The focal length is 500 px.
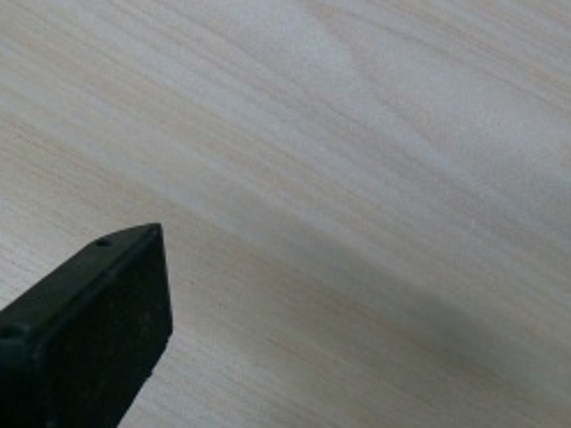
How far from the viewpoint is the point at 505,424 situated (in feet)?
0.41

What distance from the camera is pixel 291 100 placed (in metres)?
0.14

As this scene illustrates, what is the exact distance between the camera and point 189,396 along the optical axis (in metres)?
0.14

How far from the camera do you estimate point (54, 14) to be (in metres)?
0.15

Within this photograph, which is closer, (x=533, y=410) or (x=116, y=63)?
(x=533, y=410)

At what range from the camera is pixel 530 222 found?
0.13 meters

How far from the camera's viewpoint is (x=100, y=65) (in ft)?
0.49

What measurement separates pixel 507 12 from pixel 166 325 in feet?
0.41

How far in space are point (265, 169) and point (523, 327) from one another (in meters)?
0.08

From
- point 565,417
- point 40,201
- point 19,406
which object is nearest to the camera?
point 19,406

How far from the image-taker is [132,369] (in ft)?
0.27

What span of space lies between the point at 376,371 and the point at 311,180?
5.4 centimetres

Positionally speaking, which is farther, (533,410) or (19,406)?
(533,410)

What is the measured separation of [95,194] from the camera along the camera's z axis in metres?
0.14

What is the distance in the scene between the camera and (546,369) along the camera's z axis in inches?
4.98

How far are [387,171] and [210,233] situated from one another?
52 millimetres

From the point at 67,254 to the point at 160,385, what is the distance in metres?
0.04

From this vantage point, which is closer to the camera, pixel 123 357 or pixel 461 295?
pixel 123 357

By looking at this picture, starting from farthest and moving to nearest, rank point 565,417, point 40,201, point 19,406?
point 40,201, point 565,417, point 19,406

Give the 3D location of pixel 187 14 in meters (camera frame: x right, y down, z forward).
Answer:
(-0.028, -0.057, 0.148)

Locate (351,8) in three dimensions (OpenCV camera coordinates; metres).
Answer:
(0.019, -0.060, 0.144)

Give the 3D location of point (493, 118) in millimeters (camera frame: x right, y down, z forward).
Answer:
(59, -27, 136)

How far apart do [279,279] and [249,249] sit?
12mm
